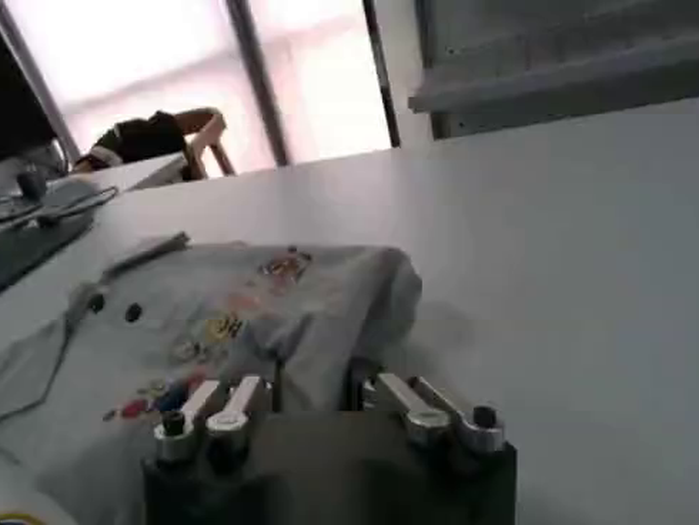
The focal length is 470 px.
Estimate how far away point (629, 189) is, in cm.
32.3
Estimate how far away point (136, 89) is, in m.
2.091
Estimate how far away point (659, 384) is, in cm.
18.6
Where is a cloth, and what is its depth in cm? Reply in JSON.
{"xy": [330, 315], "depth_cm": 22.3}
